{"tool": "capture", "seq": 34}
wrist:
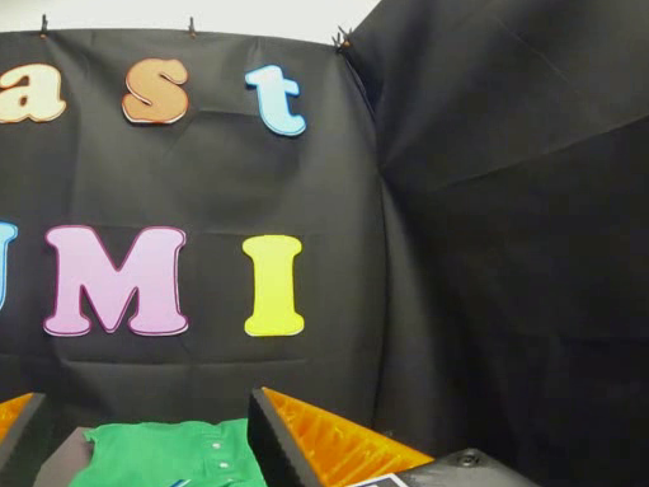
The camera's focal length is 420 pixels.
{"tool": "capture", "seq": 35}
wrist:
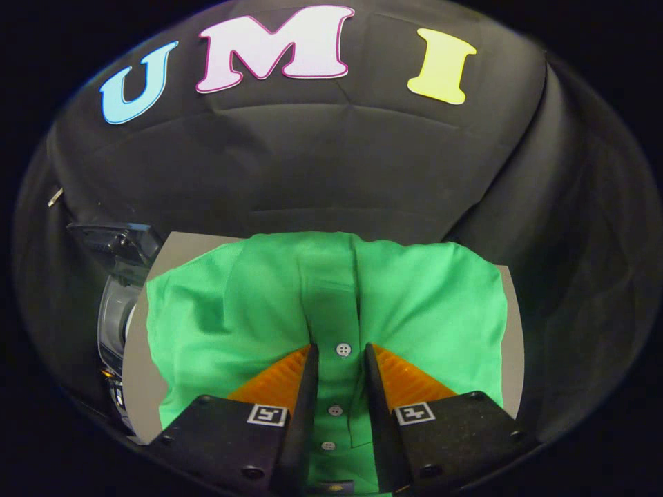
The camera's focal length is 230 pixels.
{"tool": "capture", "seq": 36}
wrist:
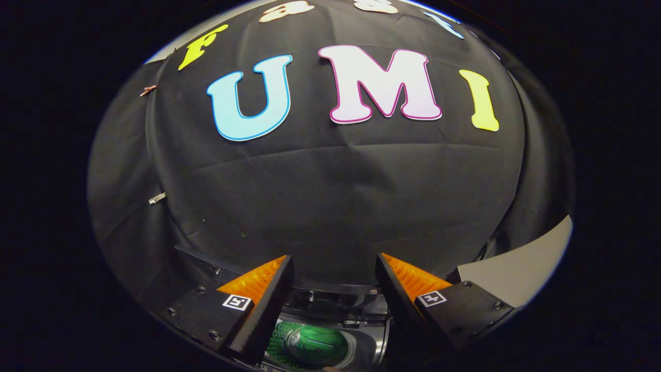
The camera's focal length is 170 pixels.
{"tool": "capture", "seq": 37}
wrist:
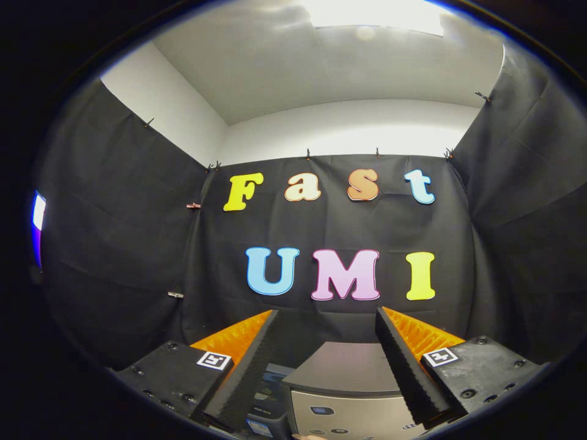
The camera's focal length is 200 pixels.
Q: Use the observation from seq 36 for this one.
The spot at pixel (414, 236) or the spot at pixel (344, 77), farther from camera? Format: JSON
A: {"answer": "spot at pixel (414, 236)"}
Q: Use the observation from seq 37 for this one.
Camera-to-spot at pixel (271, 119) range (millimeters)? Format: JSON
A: {"answer_mm": 2705}
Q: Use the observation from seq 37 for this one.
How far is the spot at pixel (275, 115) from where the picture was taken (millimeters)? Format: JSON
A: {"answer_mm": 2735}
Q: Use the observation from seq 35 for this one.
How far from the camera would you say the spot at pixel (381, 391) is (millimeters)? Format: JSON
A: {"answer_mm": 79}
